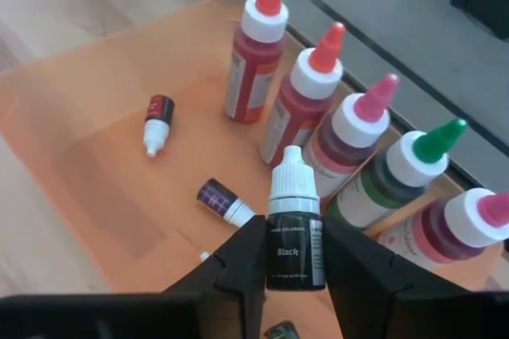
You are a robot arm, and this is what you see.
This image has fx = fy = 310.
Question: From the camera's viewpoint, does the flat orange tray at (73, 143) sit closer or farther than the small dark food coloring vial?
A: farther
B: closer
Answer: A

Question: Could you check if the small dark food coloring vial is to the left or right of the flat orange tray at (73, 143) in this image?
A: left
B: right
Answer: B

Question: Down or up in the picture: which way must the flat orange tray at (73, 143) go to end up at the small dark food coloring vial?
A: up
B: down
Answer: B

